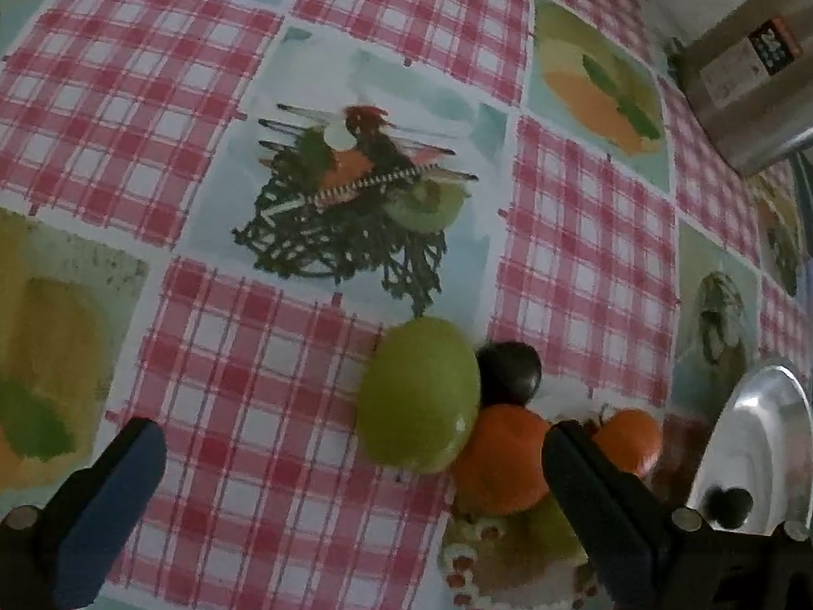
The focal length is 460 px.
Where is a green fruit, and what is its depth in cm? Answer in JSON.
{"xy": [417, 392], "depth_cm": 13.0}
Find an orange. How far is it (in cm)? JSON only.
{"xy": [496, 469], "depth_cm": 13.3}
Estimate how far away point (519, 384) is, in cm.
15.4
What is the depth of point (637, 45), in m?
0.261
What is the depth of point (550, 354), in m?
0.182
